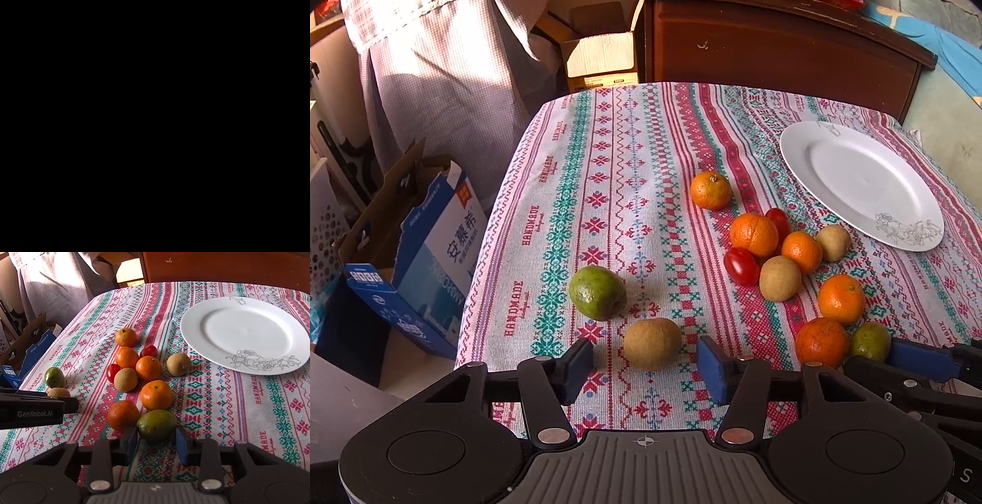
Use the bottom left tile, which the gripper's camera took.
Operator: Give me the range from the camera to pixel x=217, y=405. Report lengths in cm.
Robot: 18.4
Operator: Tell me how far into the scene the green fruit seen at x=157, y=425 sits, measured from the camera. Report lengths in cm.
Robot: 14.0
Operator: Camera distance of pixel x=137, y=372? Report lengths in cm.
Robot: 21.6
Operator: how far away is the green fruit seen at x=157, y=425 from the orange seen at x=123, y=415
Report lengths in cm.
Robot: 4.3
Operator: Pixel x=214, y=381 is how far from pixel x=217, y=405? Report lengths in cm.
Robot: 3.2
